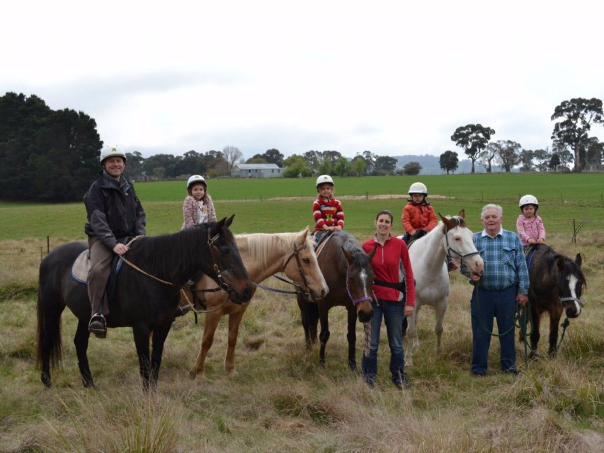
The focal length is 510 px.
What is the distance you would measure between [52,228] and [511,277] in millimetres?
17439

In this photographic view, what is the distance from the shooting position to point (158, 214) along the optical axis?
31397 mm

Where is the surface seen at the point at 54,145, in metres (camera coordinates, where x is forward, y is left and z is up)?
(18.49, 8.82, 2.89)

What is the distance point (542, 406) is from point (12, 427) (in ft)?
17.3

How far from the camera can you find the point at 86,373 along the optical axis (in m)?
6.32

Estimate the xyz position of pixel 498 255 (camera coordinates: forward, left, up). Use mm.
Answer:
(6611, -2560, -374)

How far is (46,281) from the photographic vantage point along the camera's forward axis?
6.41 metres

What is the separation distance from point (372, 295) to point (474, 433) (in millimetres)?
1745

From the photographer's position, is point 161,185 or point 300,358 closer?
point 300,358

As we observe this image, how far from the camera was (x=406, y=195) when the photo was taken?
52687 millimetres

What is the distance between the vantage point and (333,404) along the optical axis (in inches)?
209

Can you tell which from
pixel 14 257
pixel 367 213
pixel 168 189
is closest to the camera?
pixel 14 257

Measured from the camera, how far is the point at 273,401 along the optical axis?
18.2 feet

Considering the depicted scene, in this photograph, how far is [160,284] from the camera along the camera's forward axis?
18.2 ft

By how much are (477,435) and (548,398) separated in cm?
153

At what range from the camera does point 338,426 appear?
16.1 feet

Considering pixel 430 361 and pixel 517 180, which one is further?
pixel 517 180

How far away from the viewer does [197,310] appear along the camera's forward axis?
6.22m

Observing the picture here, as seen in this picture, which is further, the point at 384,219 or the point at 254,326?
the point at 254,326

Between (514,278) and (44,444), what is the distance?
5564 mm

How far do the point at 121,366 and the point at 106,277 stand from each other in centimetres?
217

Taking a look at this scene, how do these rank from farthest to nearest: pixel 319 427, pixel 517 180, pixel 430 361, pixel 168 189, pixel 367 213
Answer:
pixel 517 180, pixel 168 189, pixel 367 213, pixel 430 361, pixel 319 427

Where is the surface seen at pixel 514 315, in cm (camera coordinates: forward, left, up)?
(680, -285, -120)
